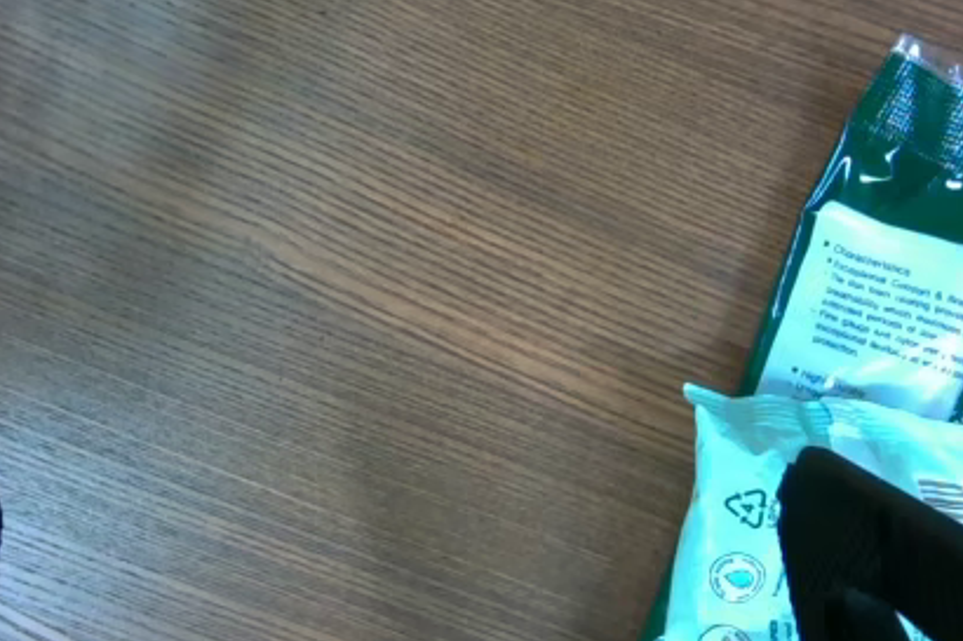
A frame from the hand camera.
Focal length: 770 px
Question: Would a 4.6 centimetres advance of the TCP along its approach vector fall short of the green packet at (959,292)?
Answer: Yep.

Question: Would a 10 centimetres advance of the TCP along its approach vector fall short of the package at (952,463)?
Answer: Nope.

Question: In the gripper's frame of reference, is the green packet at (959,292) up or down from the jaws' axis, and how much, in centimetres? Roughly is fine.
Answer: down: 3

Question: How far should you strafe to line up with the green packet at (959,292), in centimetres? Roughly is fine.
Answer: right: 15

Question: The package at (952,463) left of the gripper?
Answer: Nope.

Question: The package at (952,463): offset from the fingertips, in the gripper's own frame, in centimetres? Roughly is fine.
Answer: right: 14, then down: 6, then forward: 7

